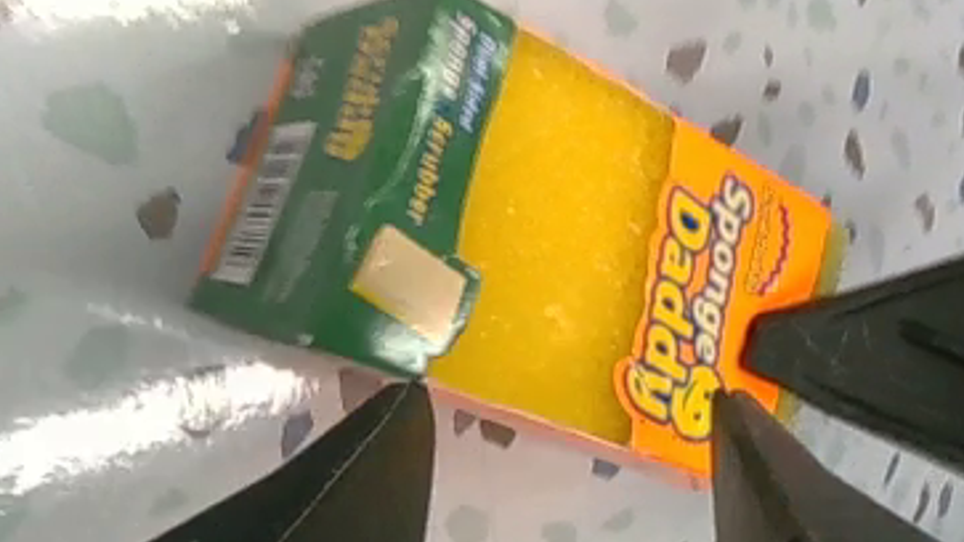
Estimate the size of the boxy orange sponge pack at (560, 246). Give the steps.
Real size ≈ 11.5 cm
Opposite edges: (262, 122), (747, 324)
Size in pixels = √((747 - 262)² + (324 - 122)²) = 525 px
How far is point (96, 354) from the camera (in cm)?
21.0
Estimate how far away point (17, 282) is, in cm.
20.0
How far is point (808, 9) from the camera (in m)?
0.39
